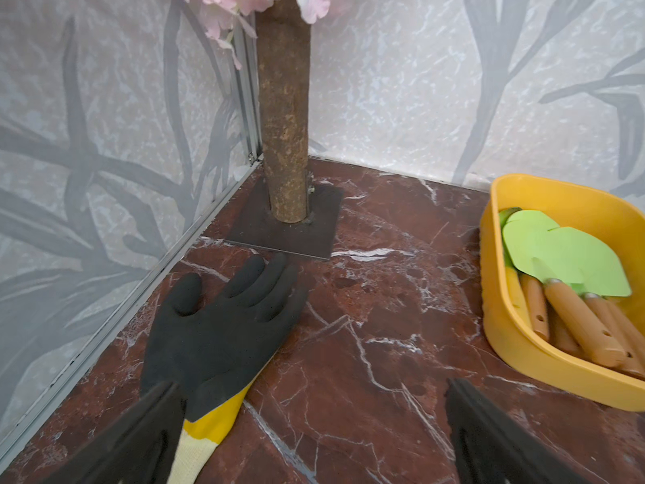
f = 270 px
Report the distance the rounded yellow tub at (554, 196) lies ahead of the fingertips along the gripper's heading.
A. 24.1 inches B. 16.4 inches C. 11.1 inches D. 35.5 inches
C
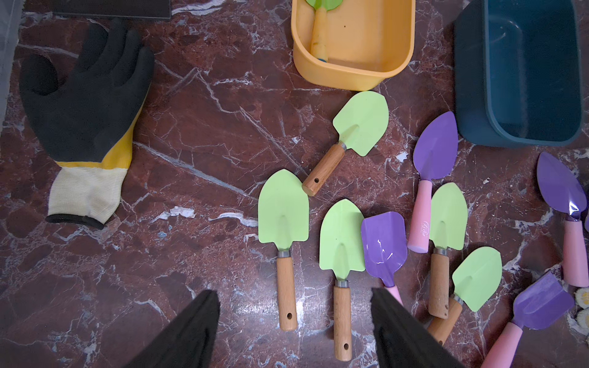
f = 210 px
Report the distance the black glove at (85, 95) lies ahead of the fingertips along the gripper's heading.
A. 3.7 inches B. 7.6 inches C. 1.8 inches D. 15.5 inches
B
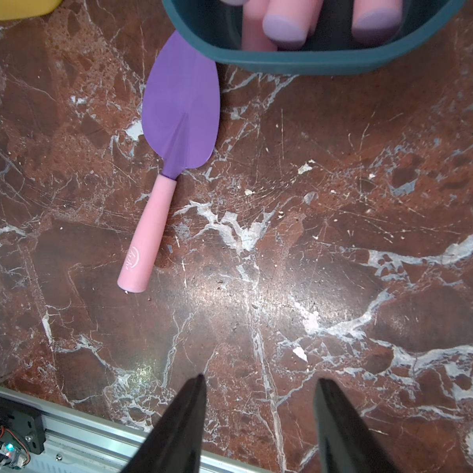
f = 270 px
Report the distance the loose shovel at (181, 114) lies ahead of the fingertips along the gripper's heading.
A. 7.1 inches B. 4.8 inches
A
